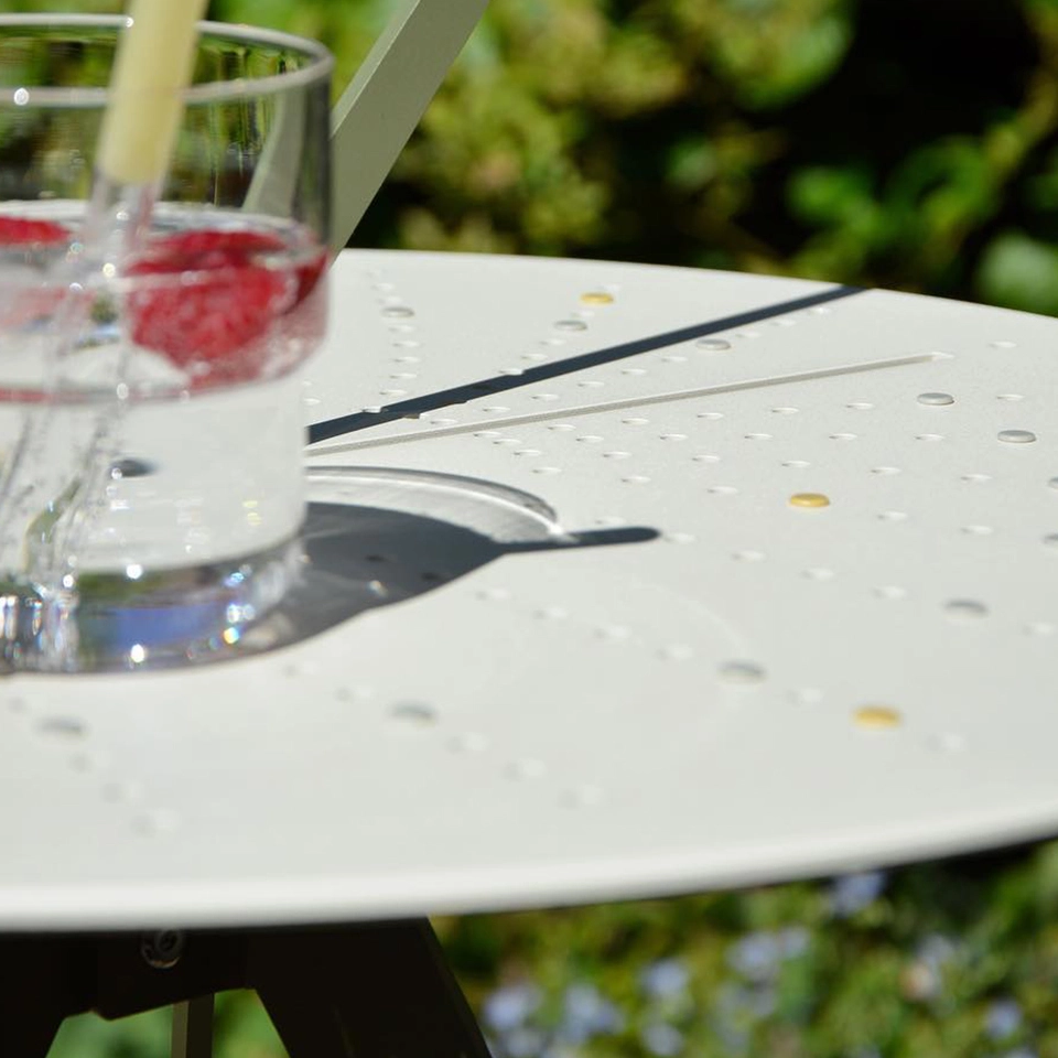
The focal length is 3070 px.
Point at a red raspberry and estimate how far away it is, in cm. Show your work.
Pixel: (209, 301)
Opposite edges: (130, 321), (291, 283)
Apparent span = √((291 − 130)² + (321 − 283)²) = 165 px
True span ≈ 2.3 cm
Distance = focal length × true span / apparent span = 3070 × 2.3 / 165 = 42.8 cm
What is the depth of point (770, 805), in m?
0.399
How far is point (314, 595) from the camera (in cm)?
45.7
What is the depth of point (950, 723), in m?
0.420
